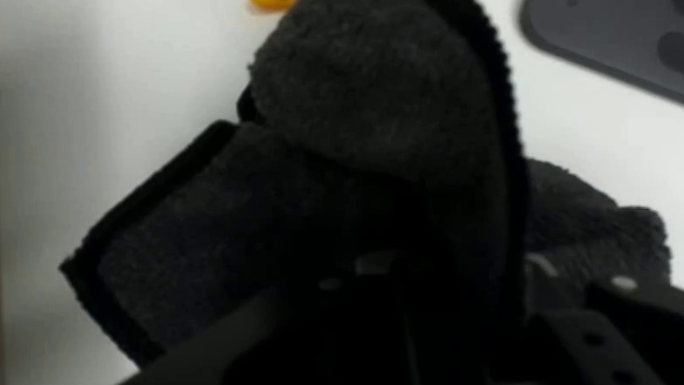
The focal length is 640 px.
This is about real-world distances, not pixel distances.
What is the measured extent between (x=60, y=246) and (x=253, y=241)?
0.07 m

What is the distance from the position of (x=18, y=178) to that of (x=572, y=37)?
0.574 ft

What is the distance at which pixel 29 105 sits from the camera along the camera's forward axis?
7.33 inches

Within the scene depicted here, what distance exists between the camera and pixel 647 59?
206mm

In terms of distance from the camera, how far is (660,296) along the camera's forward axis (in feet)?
0.40

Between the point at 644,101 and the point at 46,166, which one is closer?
the point at 46,166

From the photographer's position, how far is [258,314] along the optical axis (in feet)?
0.36

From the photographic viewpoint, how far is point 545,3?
20.6 centimetres

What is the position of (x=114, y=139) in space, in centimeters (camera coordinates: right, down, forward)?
(-6.8, -1.6, 18.8)

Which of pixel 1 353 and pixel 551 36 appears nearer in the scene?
pixel 1 353

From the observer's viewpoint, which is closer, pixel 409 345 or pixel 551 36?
pixel 409 345

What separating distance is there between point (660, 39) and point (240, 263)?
153 millimetres

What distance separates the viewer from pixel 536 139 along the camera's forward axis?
204mm

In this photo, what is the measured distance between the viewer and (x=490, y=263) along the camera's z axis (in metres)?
0.11

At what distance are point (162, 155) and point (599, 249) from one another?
4.79 inches

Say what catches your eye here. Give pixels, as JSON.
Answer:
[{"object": "towel", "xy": [385, 53]}]

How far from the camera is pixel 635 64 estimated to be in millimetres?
205

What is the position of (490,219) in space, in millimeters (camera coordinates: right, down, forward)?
(24, 4, 107)
